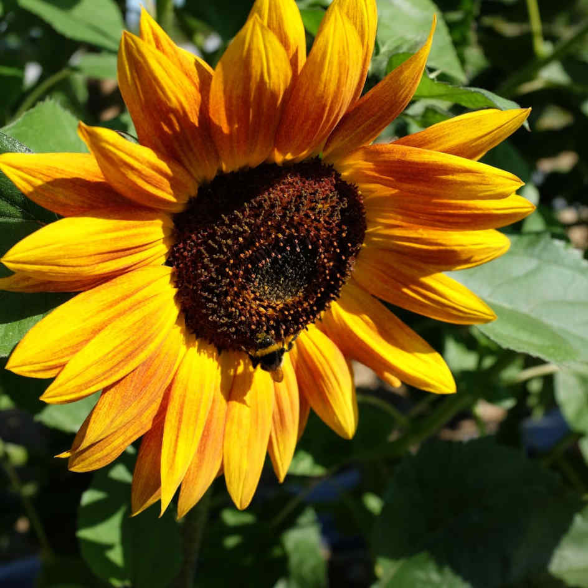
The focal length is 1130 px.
1. Would you say the flower disc florets is wider than 10 cm?
A: No B: Yes
A
2. Next: overall length of the orange petal at [425, 173].
A: 9.9 cm B: 17.5 cm C: 31.0 cm D: 5.6 cm
D
